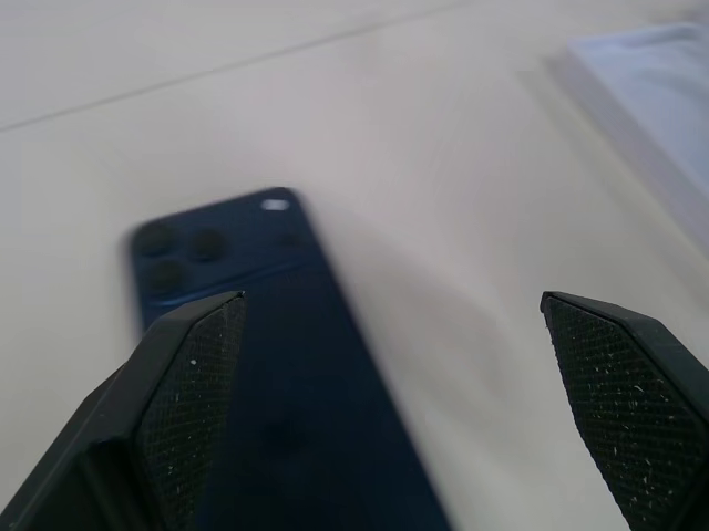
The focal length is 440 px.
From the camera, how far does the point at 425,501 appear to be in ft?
0.42

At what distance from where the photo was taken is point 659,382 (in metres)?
0.06

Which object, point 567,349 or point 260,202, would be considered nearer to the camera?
point 567,349

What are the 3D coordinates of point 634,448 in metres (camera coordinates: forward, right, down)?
(0.069, 0.045, 0.029)

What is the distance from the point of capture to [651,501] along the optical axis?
65 mm

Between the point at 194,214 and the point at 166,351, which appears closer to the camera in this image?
the point at 166,351

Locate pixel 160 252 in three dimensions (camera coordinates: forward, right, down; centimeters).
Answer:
(18.2, -8.2, -0.6)

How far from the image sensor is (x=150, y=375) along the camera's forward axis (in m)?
0.06

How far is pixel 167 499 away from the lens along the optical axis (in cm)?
6.1

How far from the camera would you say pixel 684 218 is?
8.45 inches

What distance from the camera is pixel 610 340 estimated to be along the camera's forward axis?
0.249ft

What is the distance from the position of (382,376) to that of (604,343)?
0.09 m

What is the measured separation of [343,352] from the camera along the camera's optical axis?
0.16 meters

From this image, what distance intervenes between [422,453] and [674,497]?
88 mm

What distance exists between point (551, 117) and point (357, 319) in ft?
0.58

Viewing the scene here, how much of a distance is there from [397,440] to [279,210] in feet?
0.35

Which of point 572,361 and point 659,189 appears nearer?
point 572,361
